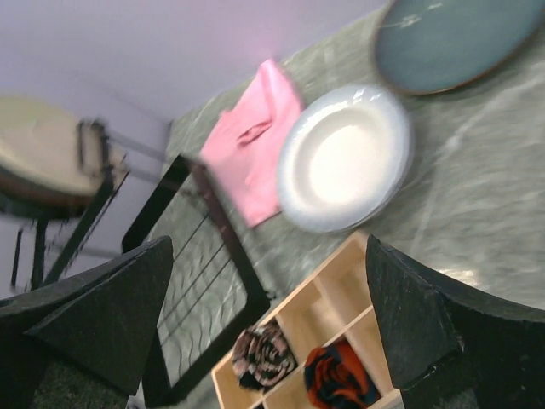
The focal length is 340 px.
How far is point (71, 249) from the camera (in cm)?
50.4
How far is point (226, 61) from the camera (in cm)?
72.1
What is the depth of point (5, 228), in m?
0.693
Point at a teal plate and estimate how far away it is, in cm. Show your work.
Pixel: (436, 46)
Opposite edges: (375, 47), (519, 47)
Size in pixels = 519 − 375 = 144 px
True size ≈ 18.8 cm
Distance from the camera = focal length × true size ÷ size in pixels = 340 × 18.8 ÷ 144 = 44.4 cm
